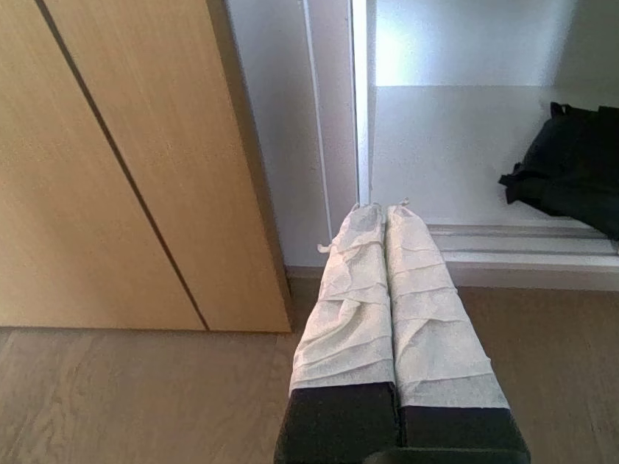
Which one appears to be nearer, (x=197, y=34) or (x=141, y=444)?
(x=197, y=34)

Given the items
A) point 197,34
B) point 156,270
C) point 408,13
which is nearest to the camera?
point 197,34

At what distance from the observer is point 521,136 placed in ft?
3.560

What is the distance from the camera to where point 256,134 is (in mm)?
673

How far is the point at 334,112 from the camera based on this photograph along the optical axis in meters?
0.662

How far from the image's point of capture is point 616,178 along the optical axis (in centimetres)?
85.4

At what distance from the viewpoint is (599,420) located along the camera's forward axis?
28.61 inches

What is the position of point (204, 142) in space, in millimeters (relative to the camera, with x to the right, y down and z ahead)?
(-119, -102, 555)

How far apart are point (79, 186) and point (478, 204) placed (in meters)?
0.712

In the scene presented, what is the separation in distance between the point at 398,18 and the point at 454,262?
2.062ft

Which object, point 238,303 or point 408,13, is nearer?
point 238,303

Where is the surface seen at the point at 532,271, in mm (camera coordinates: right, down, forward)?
(420, 75, 877)

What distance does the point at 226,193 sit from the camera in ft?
2.017

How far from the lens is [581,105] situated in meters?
1.134

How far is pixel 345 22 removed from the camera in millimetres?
566

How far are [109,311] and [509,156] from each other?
874mm

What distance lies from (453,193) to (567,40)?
0.514 metres

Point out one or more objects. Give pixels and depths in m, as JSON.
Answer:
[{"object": "bag", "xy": [597, 165], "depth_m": 0.890}]
